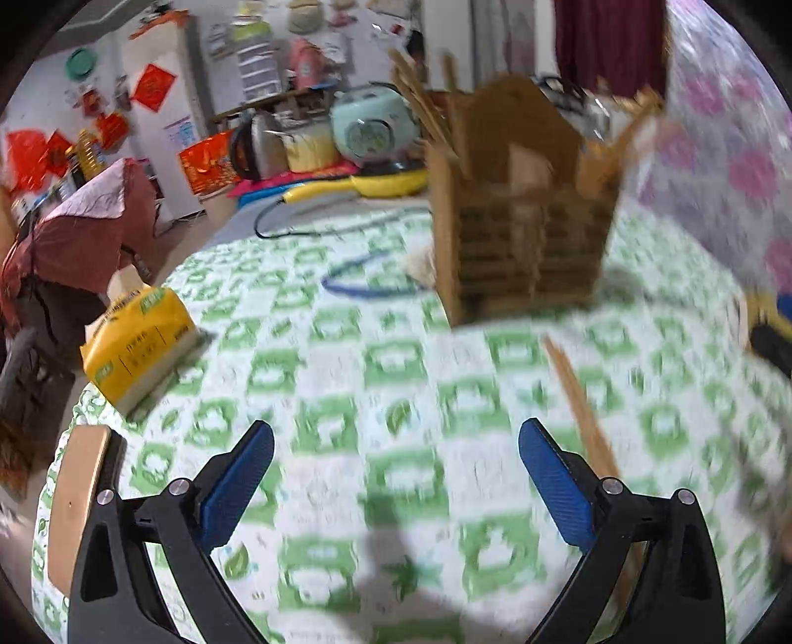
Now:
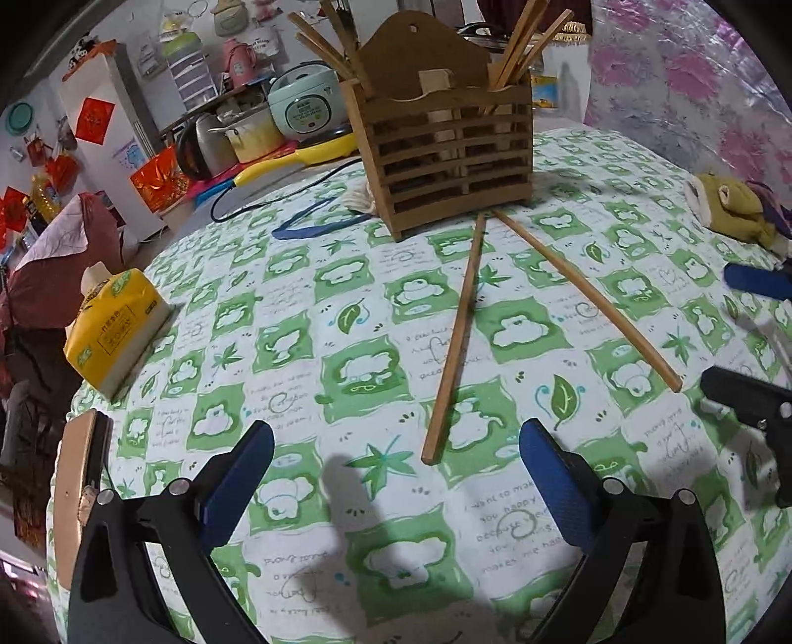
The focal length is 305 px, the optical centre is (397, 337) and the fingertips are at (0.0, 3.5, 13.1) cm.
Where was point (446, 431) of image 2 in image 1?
[475, 554]
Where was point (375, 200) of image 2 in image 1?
[437, 276]
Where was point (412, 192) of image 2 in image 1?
[481, 287]
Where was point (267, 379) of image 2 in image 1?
[307, 463]
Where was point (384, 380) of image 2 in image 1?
[427, 496]
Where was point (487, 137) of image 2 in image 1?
[564, 239]
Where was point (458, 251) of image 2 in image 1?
[514, 360]
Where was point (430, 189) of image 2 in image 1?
[499, 287]
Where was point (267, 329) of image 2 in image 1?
[309, 403]
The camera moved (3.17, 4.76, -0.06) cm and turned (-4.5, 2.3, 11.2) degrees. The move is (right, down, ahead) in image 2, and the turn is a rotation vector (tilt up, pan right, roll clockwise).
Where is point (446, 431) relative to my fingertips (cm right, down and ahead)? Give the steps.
In image 1: (475, 554)
Lens distortion: too large to triangulate
Depth by eye ≈ 13.3 cm
Right of the camera ≈ 2.2 cm
Down from the camera ≈ 4.3 cm
Offset = (right, down, depth) − fingertips = (2.2, 4.3, 13.3) − (0.0, 3.5, 13.1) = (2.2, 0.8, 0.2) cm
Between the fingers? maybe
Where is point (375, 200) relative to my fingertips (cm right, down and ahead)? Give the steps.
In image 1: (437, 276)
Lens distortion: too large to triangulate
Depth by eye ≈ 26.6 cm
Right of the camera ≈ -2.1 cm
Down from the camera ≈ -12.9 cm
Offset = (right, down, depth) − fingertips = (-2.1, -12.9, 26.6) − (0.0, 3.5, 13.1) = (-2.1, -16.4, 13.5) cm
Between the fingers? no
